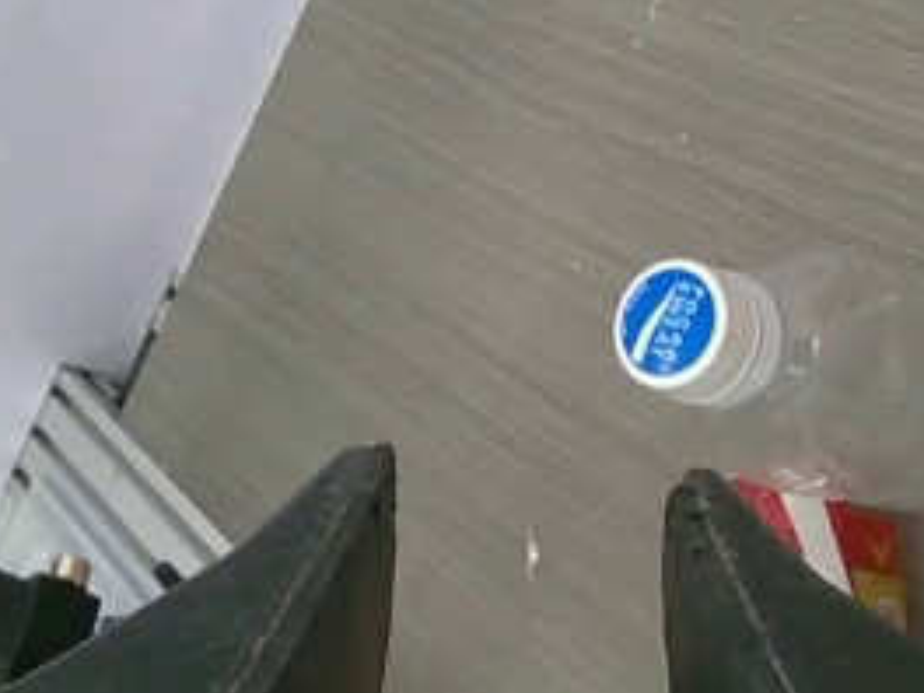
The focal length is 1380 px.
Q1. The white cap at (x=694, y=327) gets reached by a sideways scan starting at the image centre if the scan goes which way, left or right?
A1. Right.

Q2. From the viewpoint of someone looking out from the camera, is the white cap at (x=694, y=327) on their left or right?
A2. Right.

